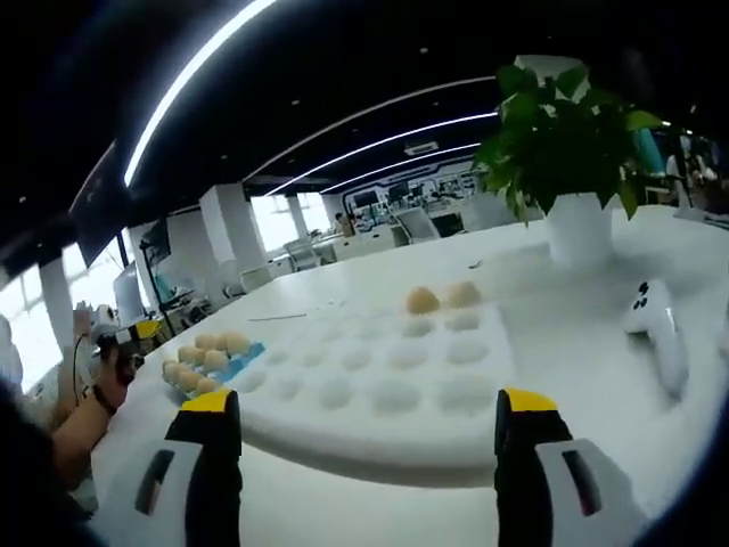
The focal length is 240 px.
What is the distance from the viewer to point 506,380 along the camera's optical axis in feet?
0.45

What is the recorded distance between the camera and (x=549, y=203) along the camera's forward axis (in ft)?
0.88

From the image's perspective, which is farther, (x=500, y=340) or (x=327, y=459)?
(x=500, y=340)

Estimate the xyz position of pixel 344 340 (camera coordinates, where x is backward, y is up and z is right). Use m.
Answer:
(-0.281, -0.069, -0.029)

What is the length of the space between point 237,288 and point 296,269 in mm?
891

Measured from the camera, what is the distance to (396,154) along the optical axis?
454.8 cm

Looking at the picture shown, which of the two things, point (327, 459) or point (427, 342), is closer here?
point (327, 459)

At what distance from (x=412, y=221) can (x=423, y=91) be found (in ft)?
8.01

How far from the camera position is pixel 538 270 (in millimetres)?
353

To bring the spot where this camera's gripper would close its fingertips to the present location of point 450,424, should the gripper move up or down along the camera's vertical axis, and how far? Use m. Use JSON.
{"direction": "down", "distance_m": 0.031}

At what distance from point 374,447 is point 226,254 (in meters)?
4.46

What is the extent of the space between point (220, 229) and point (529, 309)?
4522 mm

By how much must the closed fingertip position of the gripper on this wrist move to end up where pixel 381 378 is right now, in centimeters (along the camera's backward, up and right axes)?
(-6.2, -2.5, -0.1)

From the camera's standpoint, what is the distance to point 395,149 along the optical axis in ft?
14.80

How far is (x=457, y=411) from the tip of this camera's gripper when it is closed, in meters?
0.05

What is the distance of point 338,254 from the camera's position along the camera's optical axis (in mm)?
3014

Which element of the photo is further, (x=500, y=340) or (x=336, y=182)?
(x=336, y=182)

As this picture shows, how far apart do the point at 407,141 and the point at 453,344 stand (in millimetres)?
5210

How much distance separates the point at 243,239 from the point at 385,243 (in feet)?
8.96

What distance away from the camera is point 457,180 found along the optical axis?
4243 mm

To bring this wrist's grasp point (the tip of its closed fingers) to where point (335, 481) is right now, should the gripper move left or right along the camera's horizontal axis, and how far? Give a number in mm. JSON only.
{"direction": "left", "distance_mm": 35}

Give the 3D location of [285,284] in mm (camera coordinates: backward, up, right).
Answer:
(-1043, -9, -378)

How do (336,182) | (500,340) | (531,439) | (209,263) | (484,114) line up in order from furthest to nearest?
(336,182) → (209,263) → (484,114) → (500,340) → (531,439)

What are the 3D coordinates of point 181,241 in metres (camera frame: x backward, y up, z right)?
(-3.560, 0.801, -3.619)

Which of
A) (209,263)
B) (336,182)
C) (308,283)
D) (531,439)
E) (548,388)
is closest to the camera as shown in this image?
(531,439)

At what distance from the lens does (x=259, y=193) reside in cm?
467.8

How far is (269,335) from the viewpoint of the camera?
454mm
